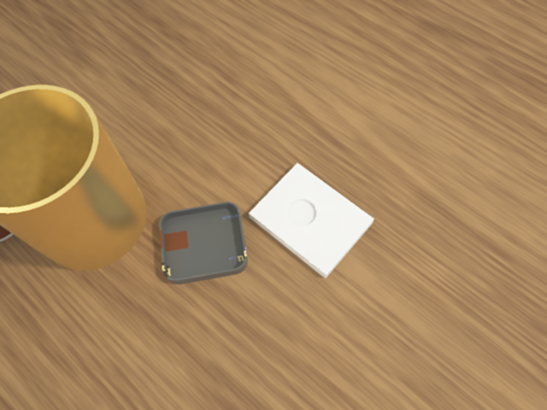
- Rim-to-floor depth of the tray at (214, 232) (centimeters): 0.9cm
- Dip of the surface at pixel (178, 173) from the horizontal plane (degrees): 0 deg
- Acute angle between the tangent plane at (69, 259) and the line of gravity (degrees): 1 deg
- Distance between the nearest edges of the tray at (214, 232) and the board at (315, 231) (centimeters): 0.7cm
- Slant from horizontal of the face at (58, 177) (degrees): 89 deg
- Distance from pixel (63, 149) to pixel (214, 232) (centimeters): 13.5cm
